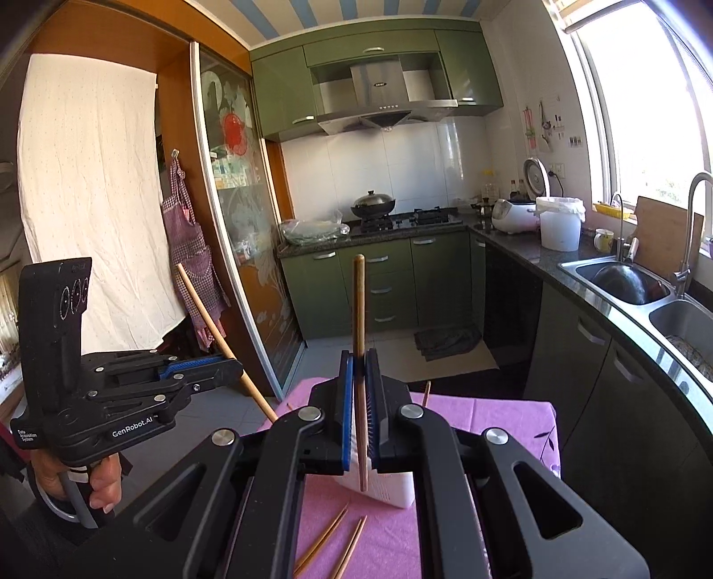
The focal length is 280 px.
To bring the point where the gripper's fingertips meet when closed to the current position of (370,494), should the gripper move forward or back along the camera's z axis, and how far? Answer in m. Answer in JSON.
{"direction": "forward", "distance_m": 0.211}

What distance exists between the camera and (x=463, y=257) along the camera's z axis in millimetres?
1716

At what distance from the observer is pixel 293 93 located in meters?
1.49

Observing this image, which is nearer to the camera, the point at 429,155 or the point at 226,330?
the point at 226,330

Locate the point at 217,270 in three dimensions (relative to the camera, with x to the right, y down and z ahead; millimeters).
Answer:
(-702, -123, 1287)

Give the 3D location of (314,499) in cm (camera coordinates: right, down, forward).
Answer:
(-6.5, 34.0, 35.9)

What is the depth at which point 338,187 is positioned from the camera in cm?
210.4

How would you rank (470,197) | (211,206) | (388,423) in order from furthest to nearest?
(470,197) → (211,206) → (388,423)

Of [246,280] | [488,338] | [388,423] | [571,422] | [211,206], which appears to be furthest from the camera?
[488,338]

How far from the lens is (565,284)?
0.68 meters

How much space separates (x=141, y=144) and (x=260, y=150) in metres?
0.94

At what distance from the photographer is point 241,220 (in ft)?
4.64

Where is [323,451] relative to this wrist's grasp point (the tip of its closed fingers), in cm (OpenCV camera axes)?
(-1.0, 0.9, -5.9)

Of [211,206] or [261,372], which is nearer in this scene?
[211,206]

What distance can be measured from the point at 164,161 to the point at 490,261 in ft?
6.12

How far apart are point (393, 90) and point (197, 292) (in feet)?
5.86

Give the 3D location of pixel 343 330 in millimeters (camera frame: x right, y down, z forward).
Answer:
(-78, 272, 2026)

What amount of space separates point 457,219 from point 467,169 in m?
0.60

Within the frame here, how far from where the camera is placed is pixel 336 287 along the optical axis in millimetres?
1874

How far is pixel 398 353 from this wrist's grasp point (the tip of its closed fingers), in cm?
179.9

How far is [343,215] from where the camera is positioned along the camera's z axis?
217.6 cm

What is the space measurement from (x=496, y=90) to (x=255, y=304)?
2.18 meters

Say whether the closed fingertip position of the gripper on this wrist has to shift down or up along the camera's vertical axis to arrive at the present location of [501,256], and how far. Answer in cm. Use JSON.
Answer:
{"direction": "up", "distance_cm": 22.0}

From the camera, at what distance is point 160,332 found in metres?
1.06

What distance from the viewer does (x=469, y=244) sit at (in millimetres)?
1678

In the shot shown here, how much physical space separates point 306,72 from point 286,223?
113.1 cm
